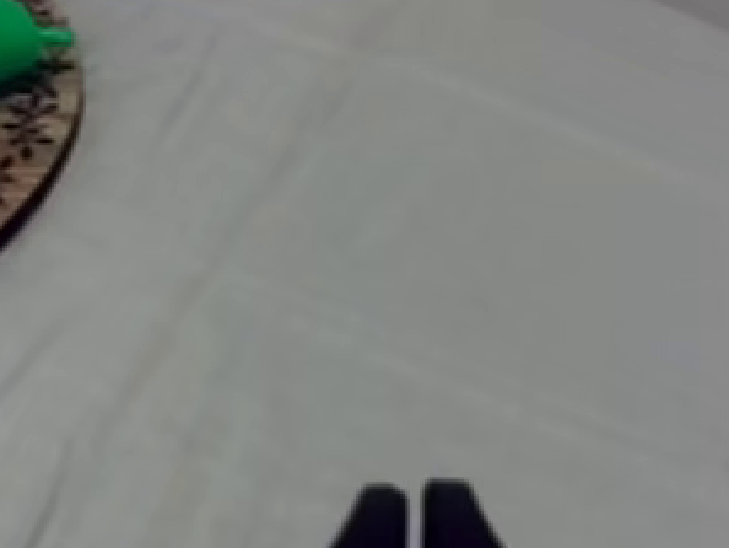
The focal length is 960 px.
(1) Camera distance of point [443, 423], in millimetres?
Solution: 328
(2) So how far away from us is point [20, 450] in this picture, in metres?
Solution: 0.293
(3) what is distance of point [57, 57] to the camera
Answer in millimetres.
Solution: 420
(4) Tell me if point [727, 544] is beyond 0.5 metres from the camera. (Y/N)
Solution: N.
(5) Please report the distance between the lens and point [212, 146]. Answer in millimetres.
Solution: 413
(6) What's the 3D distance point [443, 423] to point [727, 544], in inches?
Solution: 4.4
